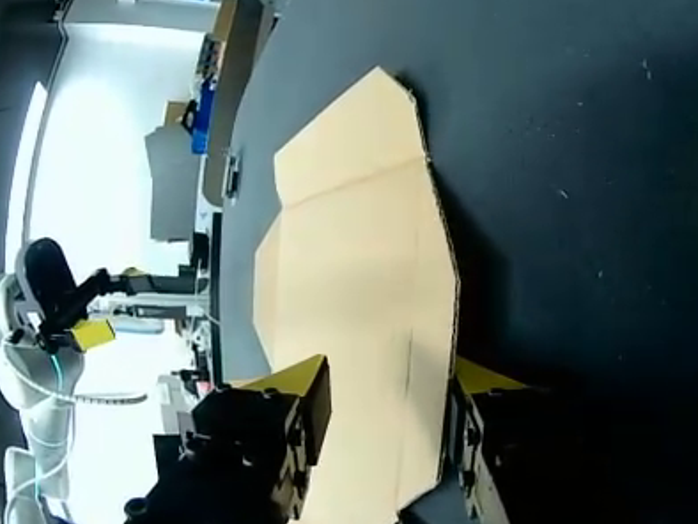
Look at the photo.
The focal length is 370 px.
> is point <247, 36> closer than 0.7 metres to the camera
no
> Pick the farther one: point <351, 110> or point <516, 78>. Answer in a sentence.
I think point <351, 110>.
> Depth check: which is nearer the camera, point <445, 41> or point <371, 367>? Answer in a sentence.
It looks like point <445, 41> is nearer.
